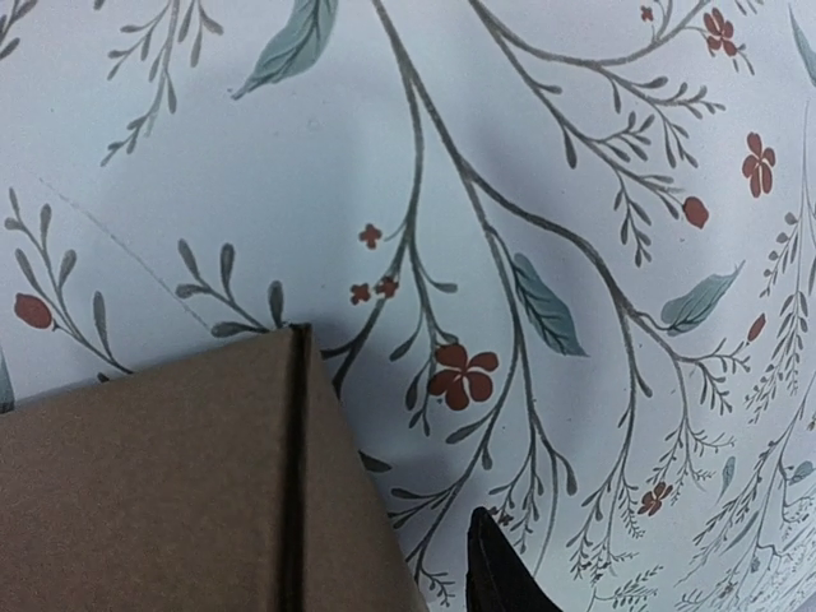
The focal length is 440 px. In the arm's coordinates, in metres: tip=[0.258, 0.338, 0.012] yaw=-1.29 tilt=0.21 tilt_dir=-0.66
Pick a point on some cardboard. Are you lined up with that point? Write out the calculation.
Cardboard: at (199, 483)
Spot straight below the gripper: (412, 515)
Error right in the picture ~ -0.033 m
Error up in the picture ~ 0.042 m
Picture right, in the arm's axes = (cos(yaw), sin(yaw)) = (cos(-1.29), sin(-1.29)) = (0.277, -0.961)
Picture up, in the arm's axes = (-sin(yaw), cos(yaw)) = (0.961, 0.277)
Move = error right * picture right + error up * picture up = -0.033 * (0.277, -0.961) + 0.042 * (0.961, 0.277) = (0.031, 0.043) m
New position = tip + move = (0.258, 0.338) + (0.031, 0.043) = (0.289, 0.381) m
Length of the move = sqrt(0.031**2 + 0.043**2) = 0.053 m
Lined up (within 0.02 m)? 0.053 >= 0.02, so no
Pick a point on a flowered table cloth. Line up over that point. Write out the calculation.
Flowered table cloth: at (533, 211)
Spot straight below the gripper: (412, 515)
Error right in the picture ~ 0.024 m
Error up in the picture ~ 0.070 m
Picture right, in the arm's axes = (cos(yaw), sin(yaw)) = (cos(-1.29), sin(-1.29)) = (0.277, -0.961)
Picture up, in the arm's axes = (-sin(yaw), cos(yaw)) = (0.961, 0.277)
Move = error right * picture right + error up * picture up = 0.024 * (0.277, -0.961) + 0.070 * (0.961, 0.277) = (0.074, -0.004) m
New position = tip + move = (0.258, 0.338) + (0.074, -0.004) = (0.332, 0.334) m
Length of the move = sqrt(0.074**2 + (-0.004)**2) = 0.074 m
Lined up to begin with (within 0.02 m)? 0.074 >= 0.02, so no
